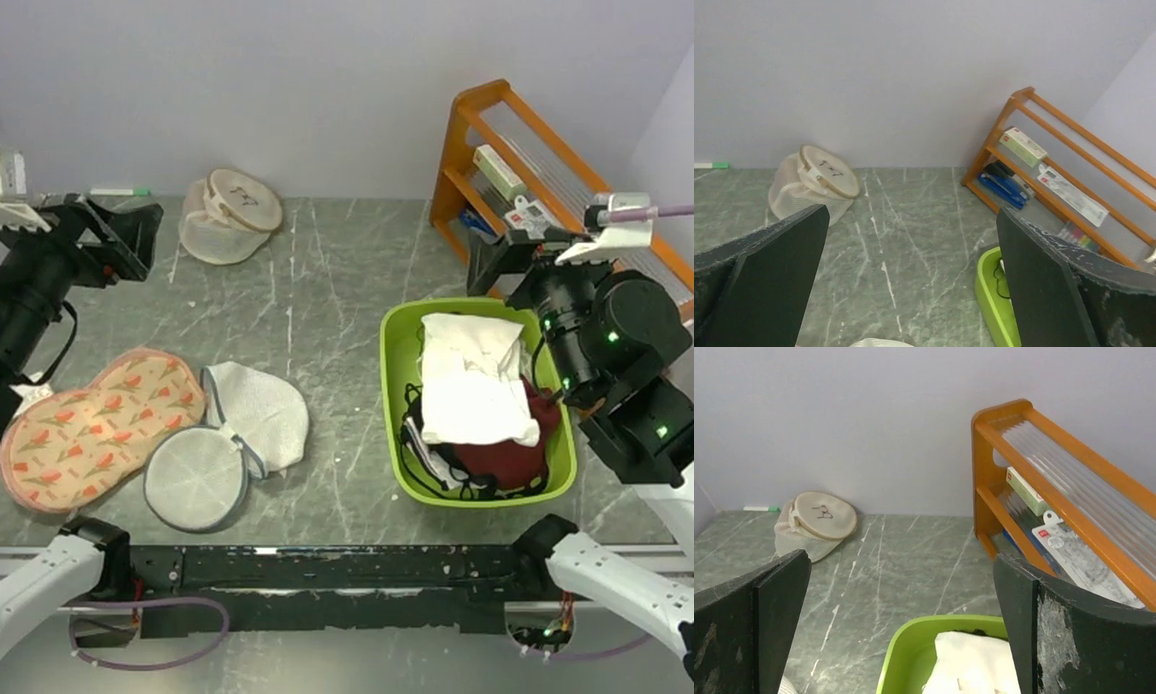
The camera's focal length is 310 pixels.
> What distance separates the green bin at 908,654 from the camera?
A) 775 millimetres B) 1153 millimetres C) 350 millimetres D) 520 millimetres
D
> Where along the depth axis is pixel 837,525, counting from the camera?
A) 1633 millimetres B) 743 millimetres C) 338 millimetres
B
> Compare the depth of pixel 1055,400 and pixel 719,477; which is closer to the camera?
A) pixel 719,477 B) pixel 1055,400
B
